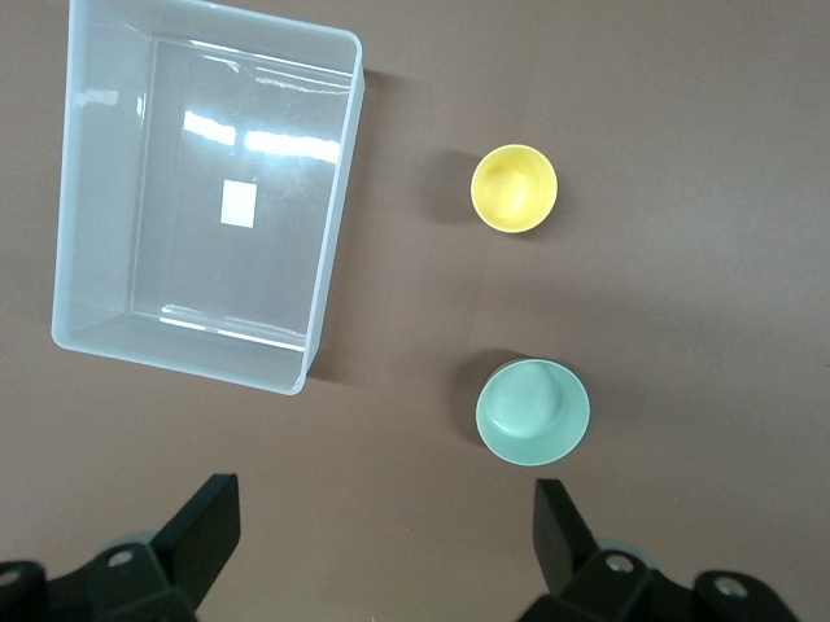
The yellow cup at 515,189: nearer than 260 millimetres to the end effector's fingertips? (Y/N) N
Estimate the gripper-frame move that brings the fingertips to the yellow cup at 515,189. Right: 11.0 centimetres, up: 16.3 centimetres, forward: 37.7 centimetres
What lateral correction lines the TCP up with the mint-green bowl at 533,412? Right: 14.1 centimetres
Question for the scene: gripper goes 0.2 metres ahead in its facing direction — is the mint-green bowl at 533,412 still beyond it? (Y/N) Y
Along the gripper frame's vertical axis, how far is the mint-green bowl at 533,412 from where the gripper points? Down: 8.4 centimetres
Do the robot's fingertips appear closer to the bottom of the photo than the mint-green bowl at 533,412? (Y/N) Y
